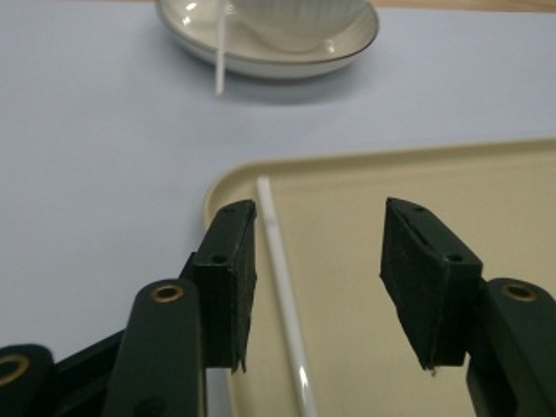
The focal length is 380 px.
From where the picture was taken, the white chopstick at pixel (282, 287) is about 17.8 cm away.
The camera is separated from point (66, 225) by 18.9 cm.
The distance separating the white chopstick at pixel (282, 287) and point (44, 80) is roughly 22.2 cm.
